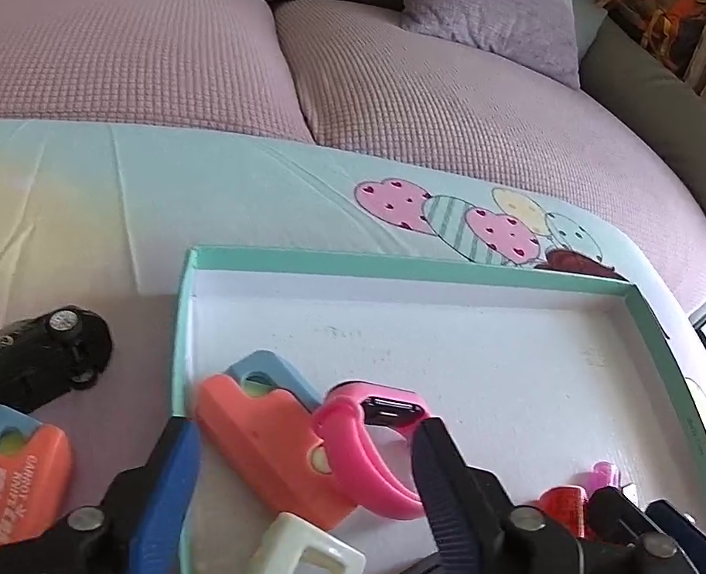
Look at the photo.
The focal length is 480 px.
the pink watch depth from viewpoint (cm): 14.8
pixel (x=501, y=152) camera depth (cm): 46.9
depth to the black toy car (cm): 13.7
